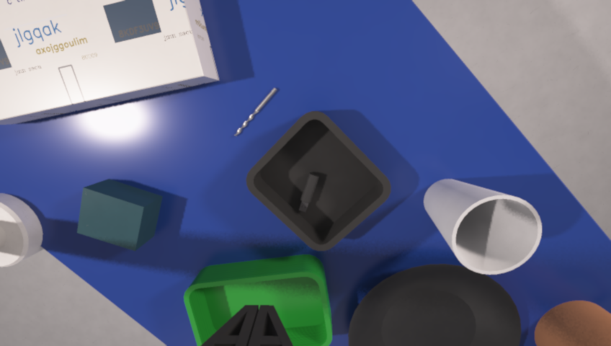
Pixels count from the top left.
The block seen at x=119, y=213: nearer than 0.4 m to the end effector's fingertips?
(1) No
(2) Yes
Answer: 2
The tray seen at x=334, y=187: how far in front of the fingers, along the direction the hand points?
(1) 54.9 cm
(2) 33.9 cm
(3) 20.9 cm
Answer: 3
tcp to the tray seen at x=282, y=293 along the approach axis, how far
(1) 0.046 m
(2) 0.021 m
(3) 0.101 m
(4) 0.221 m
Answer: 4
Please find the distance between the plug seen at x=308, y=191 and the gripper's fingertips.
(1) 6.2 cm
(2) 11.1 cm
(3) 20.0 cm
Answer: 3
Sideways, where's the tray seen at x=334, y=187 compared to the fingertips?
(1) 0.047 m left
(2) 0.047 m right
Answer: 2
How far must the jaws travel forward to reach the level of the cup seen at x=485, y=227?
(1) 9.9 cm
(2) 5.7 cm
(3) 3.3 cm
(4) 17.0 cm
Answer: 4
